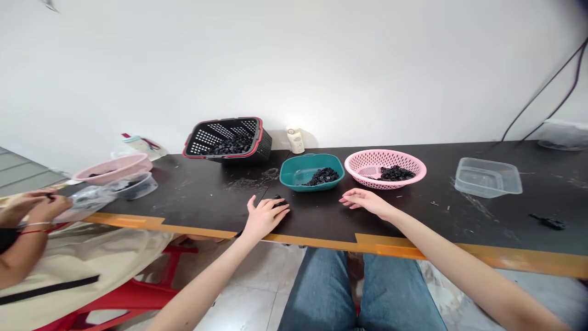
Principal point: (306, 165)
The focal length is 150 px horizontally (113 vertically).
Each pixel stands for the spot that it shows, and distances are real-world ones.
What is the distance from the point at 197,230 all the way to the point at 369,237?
48.2 cm

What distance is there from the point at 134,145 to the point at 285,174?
1154mm

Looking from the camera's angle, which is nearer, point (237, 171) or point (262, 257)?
point (237, 171)

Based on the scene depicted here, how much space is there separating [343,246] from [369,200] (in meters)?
0.155

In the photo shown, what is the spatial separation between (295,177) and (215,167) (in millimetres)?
489

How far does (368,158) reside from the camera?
23.01 inches

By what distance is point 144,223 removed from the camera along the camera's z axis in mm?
494

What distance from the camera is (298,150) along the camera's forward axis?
76.1 centimetres

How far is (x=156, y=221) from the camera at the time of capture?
19.56 inches

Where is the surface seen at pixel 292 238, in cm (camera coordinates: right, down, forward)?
(-3.5, 24.6, 36.9)

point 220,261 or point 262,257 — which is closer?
point 220,261

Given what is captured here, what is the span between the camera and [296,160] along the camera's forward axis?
22.85 inches

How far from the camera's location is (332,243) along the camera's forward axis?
0.349 metres

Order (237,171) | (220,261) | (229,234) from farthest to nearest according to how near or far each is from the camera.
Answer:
1. (237,171)
2. (229,234)
3. (220,261)

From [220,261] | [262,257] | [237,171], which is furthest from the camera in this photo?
[262,257]

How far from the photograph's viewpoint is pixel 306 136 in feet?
2.528

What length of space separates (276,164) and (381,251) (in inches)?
22.35

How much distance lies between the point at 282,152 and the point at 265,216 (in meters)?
0.534

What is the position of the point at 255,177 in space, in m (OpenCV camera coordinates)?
(-0.223, 0.070, 0.633)

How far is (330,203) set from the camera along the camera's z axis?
46.3cm

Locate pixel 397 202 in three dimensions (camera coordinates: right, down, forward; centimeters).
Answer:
(26.6, 14.4, 42.3)

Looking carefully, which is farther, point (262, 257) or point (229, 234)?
point (262, 257)

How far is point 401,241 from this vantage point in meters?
0.325
